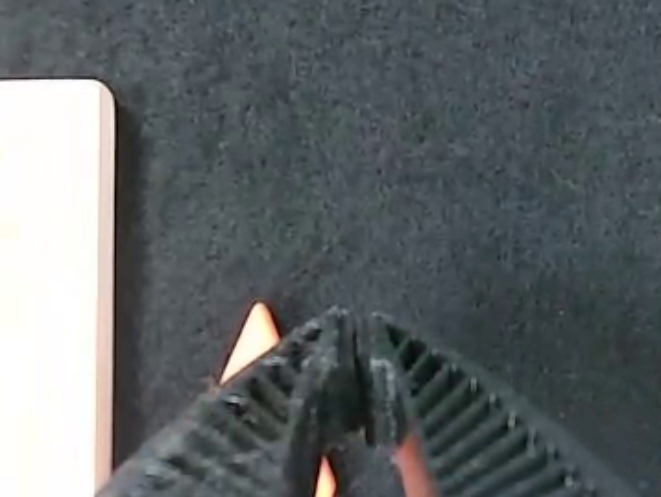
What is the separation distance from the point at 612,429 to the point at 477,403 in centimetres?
5.4

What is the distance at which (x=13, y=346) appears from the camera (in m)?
0.16

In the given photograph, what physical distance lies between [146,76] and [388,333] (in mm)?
76

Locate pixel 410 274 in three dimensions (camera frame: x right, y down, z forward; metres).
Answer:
(0.015, 0.005, 0.158)

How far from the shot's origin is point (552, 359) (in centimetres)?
15.3

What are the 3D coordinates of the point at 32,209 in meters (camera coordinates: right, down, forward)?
(-0.055, -0.007, 0.162)

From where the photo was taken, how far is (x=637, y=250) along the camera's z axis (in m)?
0.15

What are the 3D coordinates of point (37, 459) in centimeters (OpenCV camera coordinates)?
(-5.1, 3.7, 15.5)

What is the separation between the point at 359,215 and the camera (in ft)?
0.53

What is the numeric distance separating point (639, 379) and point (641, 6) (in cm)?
7.5

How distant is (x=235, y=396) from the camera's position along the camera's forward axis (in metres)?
0.11

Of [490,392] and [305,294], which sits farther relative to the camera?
[305,294]

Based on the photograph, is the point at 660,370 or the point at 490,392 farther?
the point at 660,370

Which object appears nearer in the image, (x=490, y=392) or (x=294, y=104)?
(x=490, y=392)

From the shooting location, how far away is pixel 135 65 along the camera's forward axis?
6.64 inches

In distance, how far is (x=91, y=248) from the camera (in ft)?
0.52

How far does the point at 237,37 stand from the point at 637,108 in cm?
8.1

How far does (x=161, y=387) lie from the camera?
157 mm

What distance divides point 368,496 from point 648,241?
0.232 feet

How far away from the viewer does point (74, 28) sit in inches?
6.73
